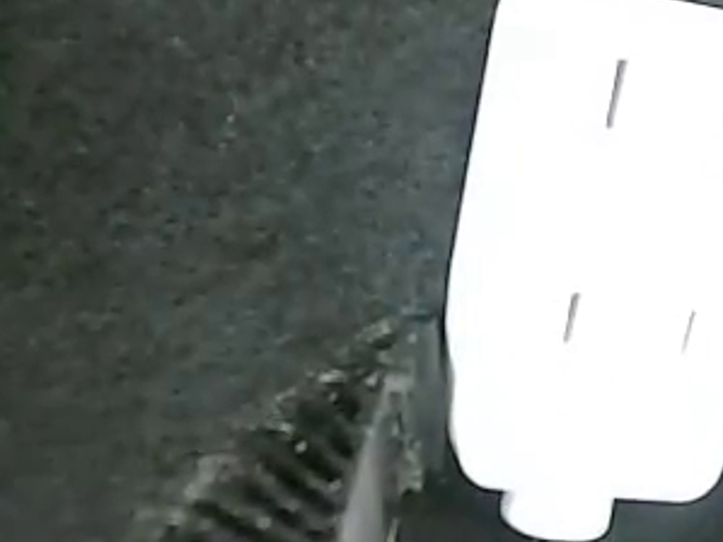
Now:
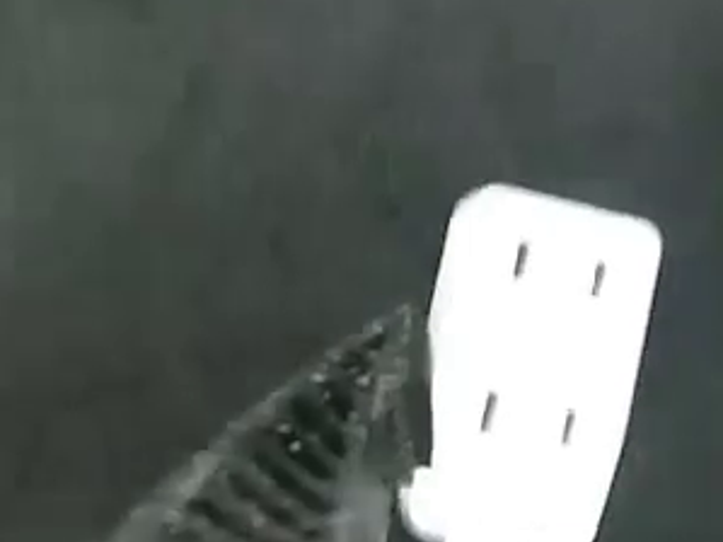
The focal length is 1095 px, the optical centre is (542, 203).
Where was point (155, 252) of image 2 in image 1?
out of view
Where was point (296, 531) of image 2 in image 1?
on the gripper
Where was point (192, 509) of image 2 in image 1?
on the gripper
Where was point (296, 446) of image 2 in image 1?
on the gripper
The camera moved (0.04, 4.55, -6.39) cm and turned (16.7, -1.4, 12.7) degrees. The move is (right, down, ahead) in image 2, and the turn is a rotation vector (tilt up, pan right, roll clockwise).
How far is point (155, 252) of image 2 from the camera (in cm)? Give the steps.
In image 1: out of view, so can't triangulate
Estimated depth ~ 17.2 cm
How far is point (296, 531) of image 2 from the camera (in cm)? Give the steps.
In image 1: it moves with the camera, so can't triangulate
Estimated depth ~ 9.5 cm
